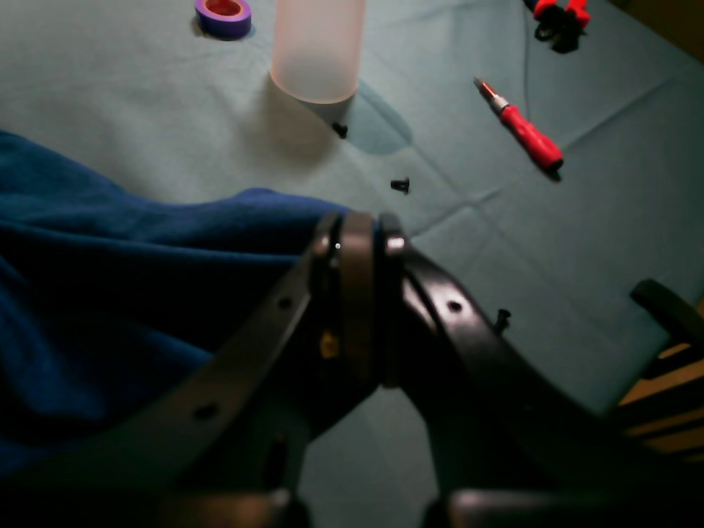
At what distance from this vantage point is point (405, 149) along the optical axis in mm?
350

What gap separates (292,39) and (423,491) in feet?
1.110

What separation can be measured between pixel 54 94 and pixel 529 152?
40.1 cm

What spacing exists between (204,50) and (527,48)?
39.6cm

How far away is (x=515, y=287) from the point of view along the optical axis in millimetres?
287

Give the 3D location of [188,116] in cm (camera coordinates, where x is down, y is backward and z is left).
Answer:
(-11.5, -32.0, 12.7)

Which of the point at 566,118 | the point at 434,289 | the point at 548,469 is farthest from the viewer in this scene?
the point at 566,118

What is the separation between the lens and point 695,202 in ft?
1.311

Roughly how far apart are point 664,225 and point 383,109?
288 mm

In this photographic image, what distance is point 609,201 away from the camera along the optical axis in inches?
14.59

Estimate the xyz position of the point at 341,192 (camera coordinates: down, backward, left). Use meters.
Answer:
(-0.054, -0.305, 0.008)

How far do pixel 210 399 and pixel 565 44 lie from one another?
2.159 feet

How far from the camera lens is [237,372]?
0.066 metres

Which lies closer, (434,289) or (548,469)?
(548,469)

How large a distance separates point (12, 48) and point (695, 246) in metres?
0.608

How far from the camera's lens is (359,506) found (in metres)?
0.190

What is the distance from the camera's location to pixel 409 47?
0.455m

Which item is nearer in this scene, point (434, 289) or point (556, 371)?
point (434, 289)

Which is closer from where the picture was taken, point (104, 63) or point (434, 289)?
point (434, 289)

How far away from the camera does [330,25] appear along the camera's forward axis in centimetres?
31.9

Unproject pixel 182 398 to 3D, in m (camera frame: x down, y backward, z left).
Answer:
(0.020, -0.062, 0.025)

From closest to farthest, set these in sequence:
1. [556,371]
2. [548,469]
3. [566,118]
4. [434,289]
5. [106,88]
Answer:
[548,469], [434,289], [556,371], [106,88], [566,118]

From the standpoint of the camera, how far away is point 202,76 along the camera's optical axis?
351mm
